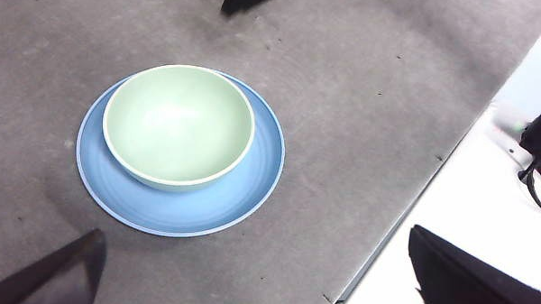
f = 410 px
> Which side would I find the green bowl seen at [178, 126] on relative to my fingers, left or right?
left
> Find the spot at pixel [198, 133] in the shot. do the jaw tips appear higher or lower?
lower
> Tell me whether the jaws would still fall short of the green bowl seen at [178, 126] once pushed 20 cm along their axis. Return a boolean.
true
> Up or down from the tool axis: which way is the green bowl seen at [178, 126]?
down
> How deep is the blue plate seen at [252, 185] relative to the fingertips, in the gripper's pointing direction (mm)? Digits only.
260
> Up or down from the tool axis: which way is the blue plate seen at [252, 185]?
down
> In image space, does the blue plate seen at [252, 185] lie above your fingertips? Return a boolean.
true
